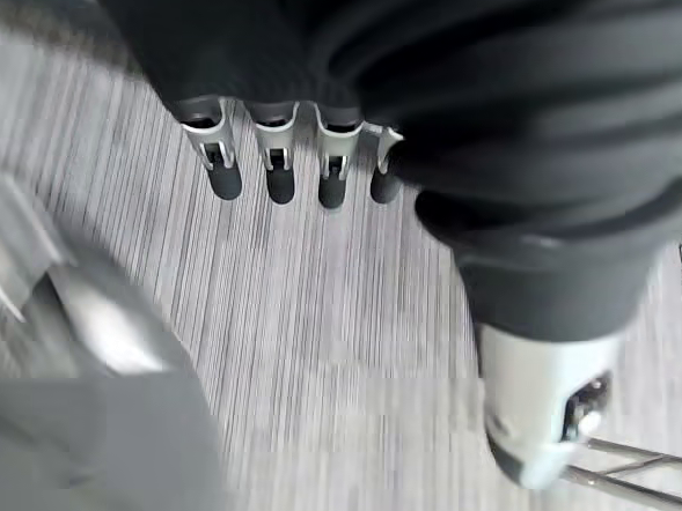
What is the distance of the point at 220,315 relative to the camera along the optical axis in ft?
1.900

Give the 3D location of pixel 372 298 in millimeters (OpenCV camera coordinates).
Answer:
(65, 90, 748)

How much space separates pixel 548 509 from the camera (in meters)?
0.992

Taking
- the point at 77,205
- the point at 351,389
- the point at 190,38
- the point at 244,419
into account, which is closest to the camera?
the point at 190,38

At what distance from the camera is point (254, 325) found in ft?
1.994

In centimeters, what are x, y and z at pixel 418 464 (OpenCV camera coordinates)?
(16.5, 44.6, 76.2)

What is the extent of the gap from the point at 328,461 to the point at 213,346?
305 mm

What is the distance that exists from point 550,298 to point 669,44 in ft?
0.143

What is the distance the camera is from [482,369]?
9.7cm

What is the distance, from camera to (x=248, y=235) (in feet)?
2.031

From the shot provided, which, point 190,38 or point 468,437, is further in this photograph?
point 468,437

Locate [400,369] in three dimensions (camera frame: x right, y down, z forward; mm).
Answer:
(126, 244, 767)

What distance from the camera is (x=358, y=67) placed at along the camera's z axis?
6.7 centimetres

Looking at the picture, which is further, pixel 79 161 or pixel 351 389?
pixel 351 389

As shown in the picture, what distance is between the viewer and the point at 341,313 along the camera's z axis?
70.3 cm

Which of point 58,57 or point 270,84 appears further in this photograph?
point 58,57

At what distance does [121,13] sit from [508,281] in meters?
0.096

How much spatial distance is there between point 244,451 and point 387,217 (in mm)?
524

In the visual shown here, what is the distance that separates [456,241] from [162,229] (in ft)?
1.808

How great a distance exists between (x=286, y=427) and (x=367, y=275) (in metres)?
0.324

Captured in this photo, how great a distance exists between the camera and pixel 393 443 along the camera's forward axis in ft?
2.403

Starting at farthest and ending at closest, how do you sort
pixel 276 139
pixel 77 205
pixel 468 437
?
pixel 468 437 → pixel 77 205 → pixel 276 139

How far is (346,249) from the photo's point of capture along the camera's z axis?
73.1 centimetres
